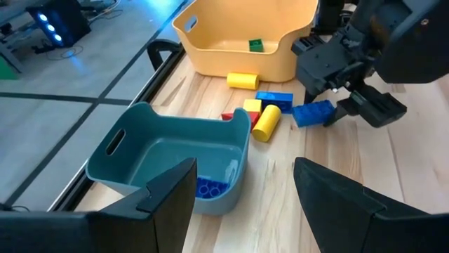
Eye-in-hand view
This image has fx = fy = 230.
A grasp on the yellow cylinder located at (264, 127) requires a jaw opening of about 1.1 in.
Along the camera's viewing axis, the yellow cylinder located at (264, 127) is 14.4 in out.
Tip to tip, the yellow cylinder located at (264, 127) measures about 2.7 in.
